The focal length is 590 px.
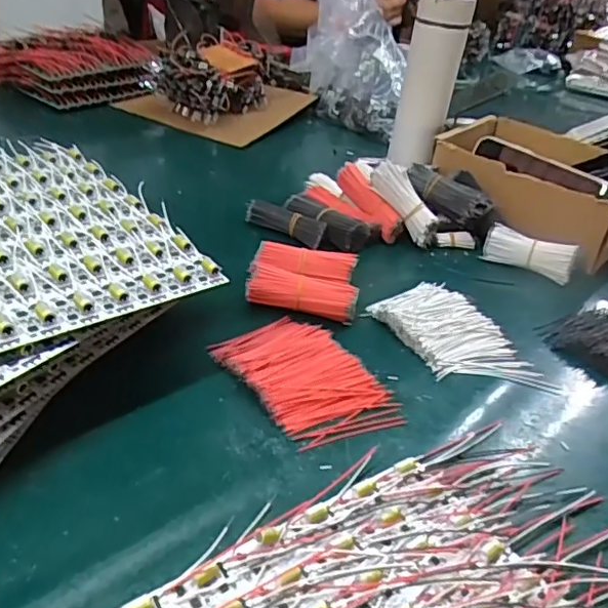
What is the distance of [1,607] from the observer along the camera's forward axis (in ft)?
0.882

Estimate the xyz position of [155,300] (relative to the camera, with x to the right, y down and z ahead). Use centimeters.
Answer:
(-9.3, -0.2, 36.7)

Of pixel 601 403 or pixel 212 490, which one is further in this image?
pixel 601 403

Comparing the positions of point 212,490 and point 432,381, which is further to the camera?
point 432,381

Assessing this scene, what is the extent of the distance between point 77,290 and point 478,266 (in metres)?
0.414

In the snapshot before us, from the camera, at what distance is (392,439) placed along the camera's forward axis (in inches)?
15.55

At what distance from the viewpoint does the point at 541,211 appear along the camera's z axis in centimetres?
61.7

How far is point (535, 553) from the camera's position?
1.087ft

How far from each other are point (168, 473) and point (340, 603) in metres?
0.122

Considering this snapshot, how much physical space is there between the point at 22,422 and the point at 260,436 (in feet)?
0.463

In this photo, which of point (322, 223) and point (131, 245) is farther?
point (322, 223)

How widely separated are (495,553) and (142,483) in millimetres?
201

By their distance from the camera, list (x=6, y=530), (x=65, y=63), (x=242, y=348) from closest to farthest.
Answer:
(x=6, y=530) < (x=242, y=348) < (x=65, y=63)

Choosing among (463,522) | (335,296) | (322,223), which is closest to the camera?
(463,522)

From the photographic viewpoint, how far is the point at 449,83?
818 mm

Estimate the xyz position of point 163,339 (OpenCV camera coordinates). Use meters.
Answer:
(-0.107, 0.027, 0.447)

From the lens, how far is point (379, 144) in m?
0.894

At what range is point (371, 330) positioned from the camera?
499 millimetres

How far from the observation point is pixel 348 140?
0.943m

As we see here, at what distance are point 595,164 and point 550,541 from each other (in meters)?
0.510

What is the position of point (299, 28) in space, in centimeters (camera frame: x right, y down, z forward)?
(-1.3, -83.6, 177.0)

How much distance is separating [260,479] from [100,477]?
0.302 feet

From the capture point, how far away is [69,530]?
30.5 cm
